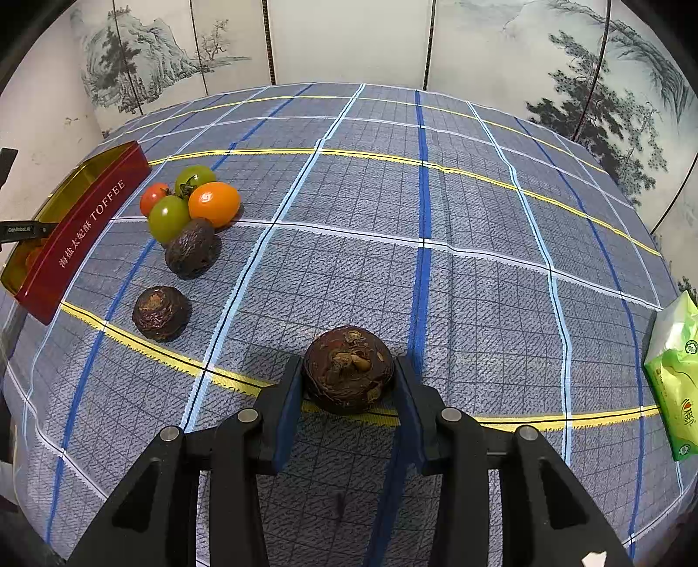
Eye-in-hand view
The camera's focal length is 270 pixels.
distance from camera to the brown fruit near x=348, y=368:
4 inches
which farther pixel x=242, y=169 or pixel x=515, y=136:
pixel x=515, y=136
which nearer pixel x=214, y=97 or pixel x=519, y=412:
pixel x=519, y=412
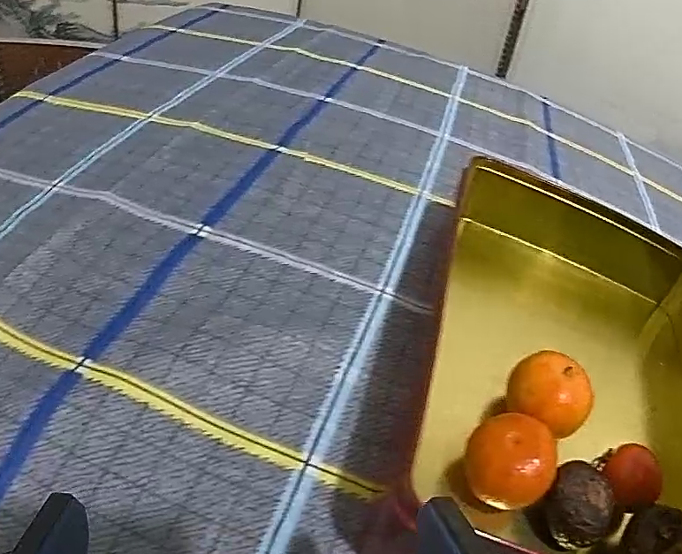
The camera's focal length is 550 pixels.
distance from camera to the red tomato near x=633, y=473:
8 inches
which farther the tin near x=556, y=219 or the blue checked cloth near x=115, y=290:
the tin
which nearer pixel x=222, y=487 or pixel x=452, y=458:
pixel x=222, y=487
